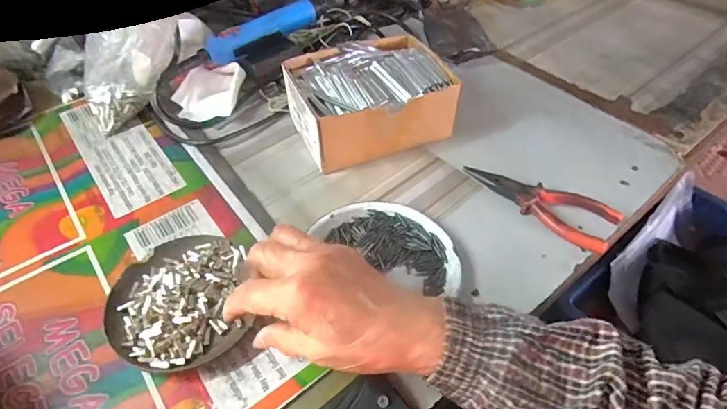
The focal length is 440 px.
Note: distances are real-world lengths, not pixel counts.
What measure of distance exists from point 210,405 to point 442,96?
34.2cm

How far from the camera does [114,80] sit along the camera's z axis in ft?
1.559

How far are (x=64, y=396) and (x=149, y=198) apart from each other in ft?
0.616

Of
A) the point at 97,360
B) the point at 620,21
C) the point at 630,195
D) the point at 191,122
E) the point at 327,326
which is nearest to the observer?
the point at 327,326

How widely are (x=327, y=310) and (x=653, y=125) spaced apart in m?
0.489

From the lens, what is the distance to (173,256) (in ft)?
1.201

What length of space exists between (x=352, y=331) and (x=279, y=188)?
22.8 centimetres

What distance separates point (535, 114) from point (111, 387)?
499 millimetres

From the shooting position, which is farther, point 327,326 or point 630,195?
point 630,195

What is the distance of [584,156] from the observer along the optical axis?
477mm

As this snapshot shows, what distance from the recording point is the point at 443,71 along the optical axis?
47.0cm

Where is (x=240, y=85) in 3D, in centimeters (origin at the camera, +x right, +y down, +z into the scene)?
(-14.8, -14.3, 52.5)

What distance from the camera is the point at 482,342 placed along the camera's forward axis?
10.01 inches

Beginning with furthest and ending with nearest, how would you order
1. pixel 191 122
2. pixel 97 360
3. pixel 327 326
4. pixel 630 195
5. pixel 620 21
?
1. pixel 620 21
2. pixel 191 122
3. pixel 630 195
4. pixel 97 360
5. pixel 327 326

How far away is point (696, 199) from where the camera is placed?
1.878 feet

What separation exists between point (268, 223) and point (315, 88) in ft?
0.498

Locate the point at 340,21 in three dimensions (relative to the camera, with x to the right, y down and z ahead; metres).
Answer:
(-0.034, -0.274, 0.656)

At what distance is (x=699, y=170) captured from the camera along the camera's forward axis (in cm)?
74.7

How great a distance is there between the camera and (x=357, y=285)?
264mm

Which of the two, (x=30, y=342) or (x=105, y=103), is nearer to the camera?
(x=30, y=342)

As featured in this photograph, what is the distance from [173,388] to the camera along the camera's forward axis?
306 mm

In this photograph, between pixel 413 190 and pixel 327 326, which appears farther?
pixel 413 190

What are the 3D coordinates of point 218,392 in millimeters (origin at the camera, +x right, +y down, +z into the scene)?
(-101, 131, 304)
